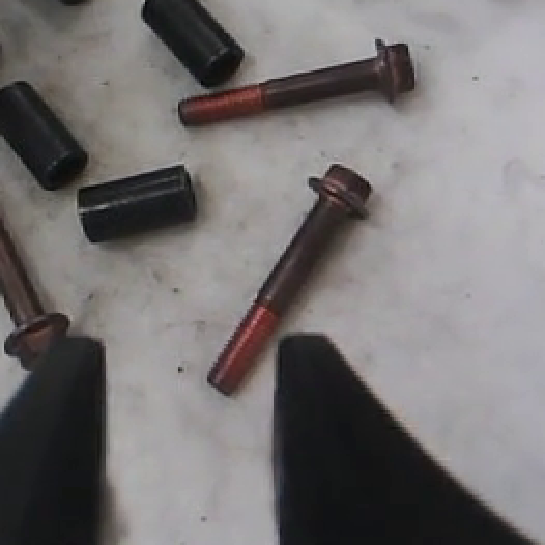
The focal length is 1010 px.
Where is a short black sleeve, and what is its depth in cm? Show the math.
Position in the image: (135, 202)
Edge pixels: (79, 218), (196, 190)
Apparent span = √((196 - 79)² + (218 - 190)²) = 120 px
Actual span ≈ 3.7 cm
Distance = focal length × actual span / apparent span = 1010 × 3.7 / 120 = 31.1 cm
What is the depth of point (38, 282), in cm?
32.0
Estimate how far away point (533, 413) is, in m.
0.28
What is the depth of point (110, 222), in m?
0.31
